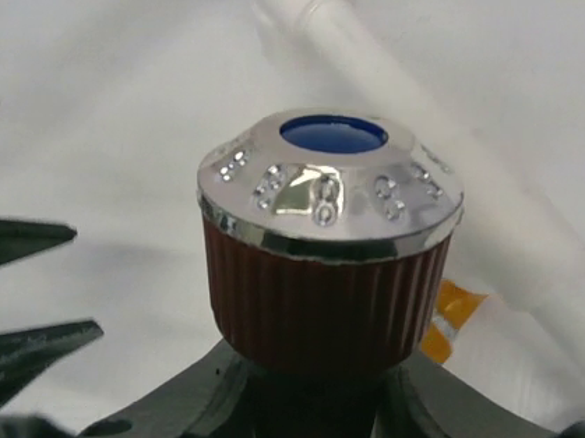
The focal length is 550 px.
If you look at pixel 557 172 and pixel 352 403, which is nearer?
pixel 352 403

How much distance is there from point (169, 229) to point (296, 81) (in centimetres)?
13.9

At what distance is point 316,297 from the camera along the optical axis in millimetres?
82

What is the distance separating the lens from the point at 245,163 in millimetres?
89

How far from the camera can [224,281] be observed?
0.298 ft

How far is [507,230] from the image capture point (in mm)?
177

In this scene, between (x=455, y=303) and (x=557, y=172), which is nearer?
(x=455, y=303)

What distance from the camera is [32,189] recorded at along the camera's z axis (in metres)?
0.456

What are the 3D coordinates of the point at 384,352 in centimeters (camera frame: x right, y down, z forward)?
(1.6, 2.3, 9.1)

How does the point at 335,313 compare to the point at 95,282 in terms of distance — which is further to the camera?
the point at 95,282

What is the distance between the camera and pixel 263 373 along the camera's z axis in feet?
0.316

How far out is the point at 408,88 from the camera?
0.661 feet

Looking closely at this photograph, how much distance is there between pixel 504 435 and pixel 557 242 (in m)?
0.126

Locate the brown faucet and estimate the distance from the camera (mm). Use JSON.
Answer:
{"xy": [328, 286], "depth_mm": 81}

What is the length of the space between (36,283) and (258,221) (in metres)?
0.406

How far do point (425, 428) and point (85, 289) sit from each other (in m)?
0.388

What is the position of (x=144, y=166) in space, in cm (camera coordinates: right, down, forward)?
(-11.1, -3.9, 42.1)

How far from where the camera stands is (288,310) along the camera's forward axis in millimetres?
84
